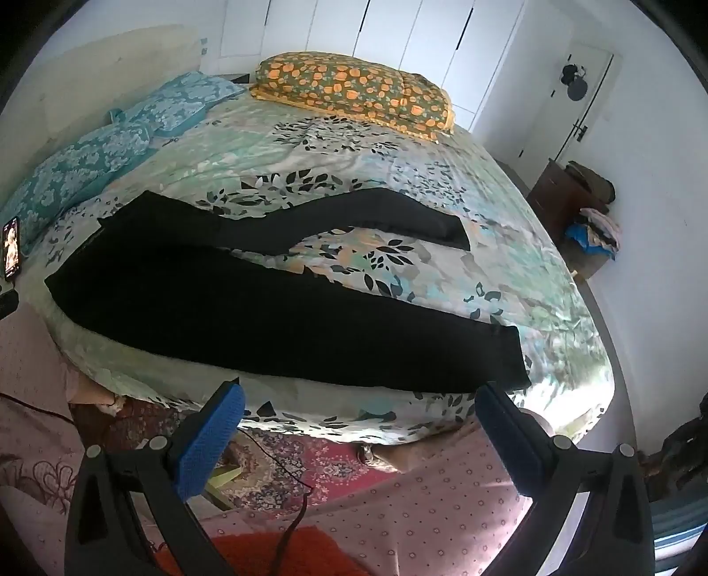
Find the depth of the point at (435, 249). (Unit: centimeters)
Its depth is about 63.4 centimeters.
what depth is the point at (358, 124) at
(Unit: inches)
It's 39.9 inches away.
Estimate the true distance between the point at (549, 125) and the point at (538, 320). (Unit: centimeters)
Estimated: 259.4 centimeters.
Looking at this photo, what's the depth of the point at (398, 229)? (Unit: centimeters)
Its depth is about 61.5 centimeters.
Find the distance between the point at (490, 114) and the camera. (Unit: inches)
The point at (490, 114) sits about 83.6 inches away.
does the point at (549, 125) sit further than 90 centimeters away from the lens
Yes
